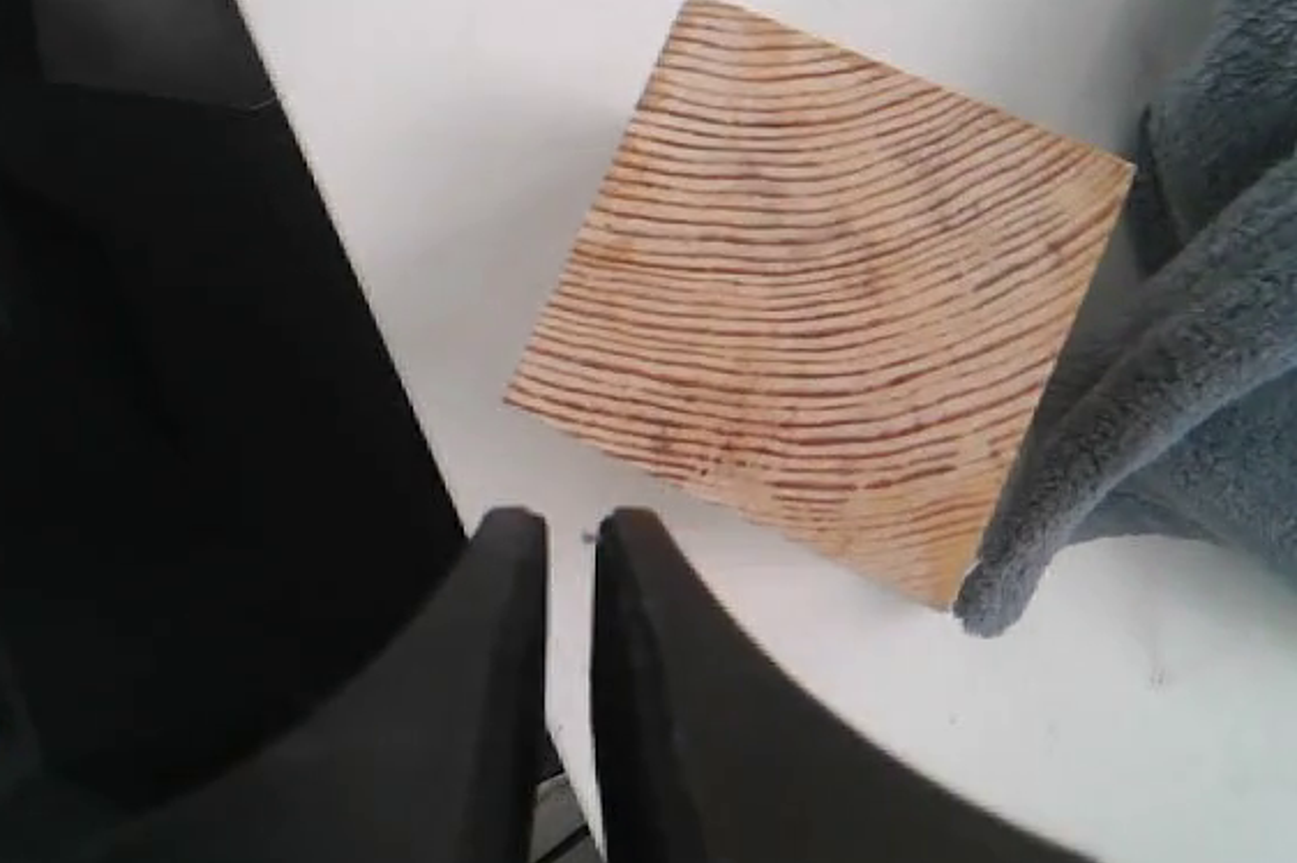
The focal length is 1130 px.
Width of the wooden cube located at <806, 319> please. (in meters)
0.078
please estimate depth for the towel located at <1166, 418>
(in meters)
0.201
